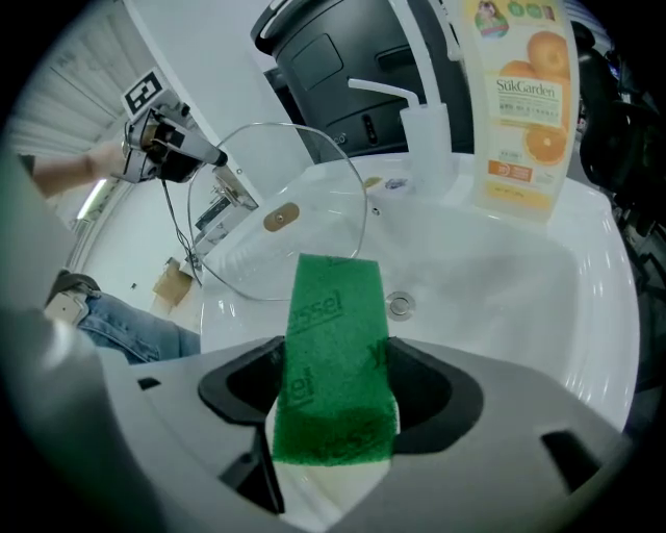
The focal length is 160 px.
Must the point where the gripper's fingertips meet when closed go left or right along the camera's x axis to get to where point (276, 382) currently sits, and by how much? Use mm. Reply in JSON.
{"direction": "left", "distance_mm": 31}

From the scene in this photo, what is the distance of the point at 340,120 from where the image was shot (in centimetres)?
38.5

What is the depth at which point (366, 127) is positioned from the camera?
0.367 m

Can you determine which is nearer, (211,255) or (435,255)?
(435,255)

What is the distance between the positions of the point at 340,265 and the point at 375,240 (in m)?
0.219

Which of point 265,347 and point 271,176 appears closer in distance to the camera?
point 265,347

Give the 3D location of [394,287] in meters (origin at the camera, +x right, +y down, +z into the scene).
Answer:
(0.121, 0.050, 0.298)

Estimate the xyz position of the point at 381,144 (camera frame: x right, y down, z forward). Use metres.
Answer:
(0.138, -0.349, 0.387)

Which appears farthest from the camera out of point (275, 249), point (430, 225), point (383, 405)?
point (275, 249)

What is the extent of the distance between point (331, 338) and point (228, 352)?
65 millimetres

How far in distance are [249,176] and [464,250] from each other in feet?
1.899

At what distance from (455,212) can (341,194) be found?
0.221 metres

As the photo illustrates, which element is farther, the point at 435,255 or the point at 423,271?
the point at 423,271

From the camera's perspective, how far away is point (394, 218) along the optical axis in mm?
250

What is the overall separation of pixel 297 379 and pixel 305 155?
0.635 meters

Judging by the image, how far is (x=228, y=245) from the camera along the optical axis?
40.6 centimetres

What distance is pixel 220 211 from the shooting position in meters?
1.225

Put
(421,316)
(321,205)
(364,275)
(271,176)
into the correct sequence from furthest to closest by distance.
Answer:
(271,176) > (321,205) > (421,316) > (364,275)

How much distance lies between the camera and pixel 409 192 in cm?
21.4

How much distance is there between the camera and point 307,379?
0.087 metres

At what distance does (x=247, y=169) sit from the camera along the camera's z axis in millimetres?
416

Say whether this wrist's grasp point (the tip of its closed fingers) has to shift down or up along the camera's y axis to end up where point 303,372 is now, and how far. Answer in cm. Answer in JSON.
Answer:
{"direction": "down", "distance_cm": 1.9}

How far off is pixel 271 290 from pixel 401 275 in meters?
0.262

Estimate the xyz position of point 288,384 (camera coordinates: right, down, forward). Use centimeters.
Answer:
(-3.0, 8.0, 8.5)

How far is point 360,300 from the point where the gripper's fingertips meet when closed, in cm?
3.8

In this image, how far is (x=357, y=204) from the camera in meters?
0.300

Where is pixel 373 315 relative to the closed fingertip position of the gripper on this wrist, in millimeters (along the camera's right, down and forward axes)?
(36, -14, 4)
